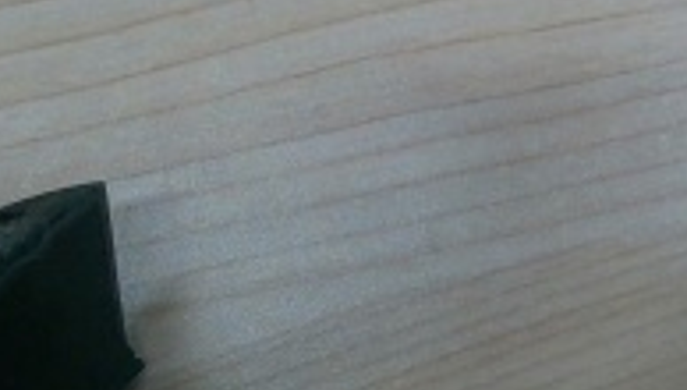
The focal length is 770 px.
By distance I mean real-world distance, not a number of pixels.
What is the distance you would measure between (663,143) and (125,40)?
8.1 cm

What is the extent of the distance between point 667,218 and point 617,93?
20 mm

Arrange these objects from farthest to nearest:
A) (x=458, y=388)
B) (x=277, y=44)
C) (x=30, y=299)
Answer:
(x=277, y=44) > (x=458, y=388) > (x=30, y=299)

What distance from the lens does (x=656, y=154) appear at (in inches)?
4.08

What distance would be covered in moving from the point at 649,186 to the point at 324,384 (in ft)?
0.167

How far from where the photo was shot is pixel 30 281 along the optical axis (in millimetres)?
73

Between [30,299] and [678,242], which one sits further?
[678,242]

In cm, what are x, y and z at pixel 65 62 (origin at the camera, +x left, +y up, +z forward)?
(4.1, 2.0, 11.9)

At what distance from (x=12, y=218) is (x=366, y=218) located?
0.142 feet

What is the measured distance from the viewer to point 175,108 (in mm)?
114

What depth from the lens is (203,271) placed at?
0.339ft

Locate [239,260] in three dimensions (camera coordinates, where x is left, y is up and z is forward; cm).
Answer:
(1.3, -0.9, 10.3)

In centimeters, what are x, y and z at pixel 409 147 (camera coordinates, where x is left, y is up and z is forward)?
(-0.9, 0.7, 10.8)

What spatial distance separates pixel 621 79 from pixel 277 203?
0.053 meters

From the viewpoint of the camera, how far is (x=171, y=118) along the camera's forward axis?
0.372 feet

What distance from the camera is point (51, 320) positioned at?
75 mm

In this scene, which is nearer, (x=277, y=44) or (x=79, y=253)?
(x=79, y=253)

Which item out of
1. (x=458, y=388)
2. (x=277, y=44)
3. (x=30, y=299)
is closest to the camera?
(x=30, y=299)

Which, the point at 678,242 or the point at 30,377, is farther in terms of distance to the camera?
the point at 678,242

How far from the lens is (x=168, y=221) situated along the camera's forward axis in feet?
0.350

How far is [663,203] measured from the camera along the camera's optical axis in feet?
0.330

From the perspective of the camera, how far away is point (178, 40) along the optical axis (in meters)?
0.119

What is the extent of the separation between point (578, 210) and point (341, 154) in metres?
0.034
